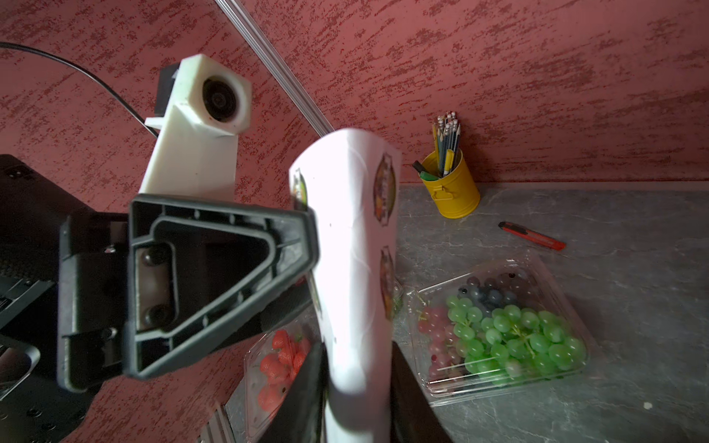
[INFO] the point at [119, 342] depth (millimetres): 98
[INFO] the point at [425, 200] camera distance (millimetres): 639
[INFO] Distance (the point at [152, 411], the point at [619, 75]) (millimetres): 1005
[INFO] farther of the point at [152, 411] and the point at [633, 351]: point at [152, 411]
